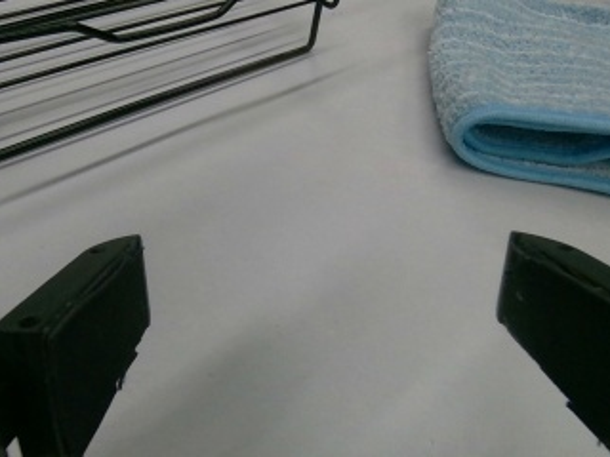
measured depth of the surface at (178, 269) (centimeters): 15.7
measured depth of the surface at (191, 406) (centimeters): 12.8
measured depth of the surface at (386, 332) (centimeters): 15.2
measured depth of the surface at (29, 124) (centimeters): 19.3
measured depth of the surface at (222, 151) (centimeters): 19.8
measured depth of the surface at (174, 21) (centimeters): 26.2
